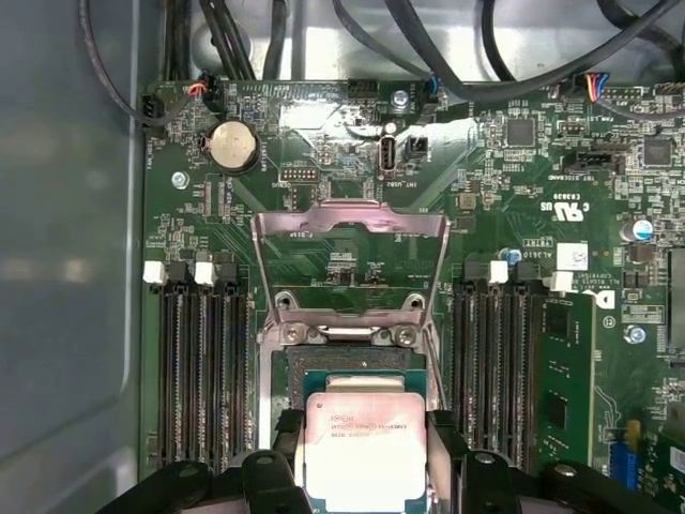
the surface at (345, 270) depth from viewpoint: 18cm
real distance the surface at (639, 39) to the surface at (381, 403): 19cm
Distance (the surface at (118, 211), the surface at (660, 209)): 23cm
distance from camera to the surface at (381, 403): 15cm
